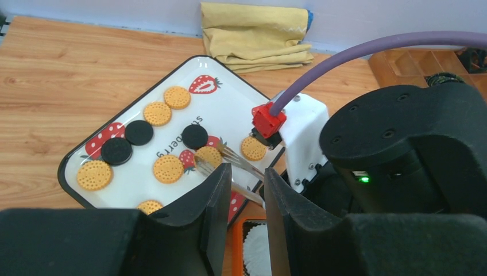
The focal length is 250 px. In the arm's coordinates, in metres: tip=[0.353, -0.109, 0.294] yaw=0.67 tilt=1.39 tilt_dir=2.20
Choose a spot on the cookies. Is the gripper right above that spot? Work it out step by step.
Cookies: pixel (167, 168)
Spot straight below the gripper: (209, 235)
Offset right in the image ~ -0.078 m
Offset up in the image ~ 0.098 m
Image right, in the arm's axes = (cos(yaw), sin(yaw)) = (cos(0.67), sin(0.67)) = (0.784, 0.621)
Image up, in the arm's axes = (-sin(yaw), cos(yaw)) = (-0.621, 0.784)
Move = offset right * image right + offset up * image up = -0.078 * (0.784, 0.621) + 0.098 * (-0.621, 0.784) = (-0.122, 0.028) m
Target = tip + move = (0.353, -0.109) + (-0.122, 0.028) = (0.231, -0.081) m
Distance to move = sqrt((-0.122)**2 + 0.028**2) = 0.125 m
Lined up (within 0.02 m)? 0.125 >= 0.02, so no
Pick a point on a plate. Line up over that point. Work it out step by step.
Plate: pixel (247, 95)
Spot straight below the gripper: (209, 235)
Offset right in the image ~ 0.050 m
Offset up in the image ~ 0.276 m
Image right, in the arm's axes = (cos(yaw), sin(yaw)) = (cos(0.67), sin(0.67)) = (0.784, 0.621)
Image up, in the arm's axes = (-sin(yaw), cos(yaw)) = (-0.621, 0.784)
Move = offset right * image right + offset up * image up = 0.050 * (0.784, 0.621) + 0.276 * (-0.621, 0.784) = (-0.132, 0.247) m
Target = tip + move = (0.353, -0.109) + (-0.132, 0.247) = (0.221, 0.138) m
Distance to move = sqrt((-0.132)**2 + 0.247**2) = 0.280 m
Already lined up (within 0.02 m)? 0.280 >= 0.02, so no
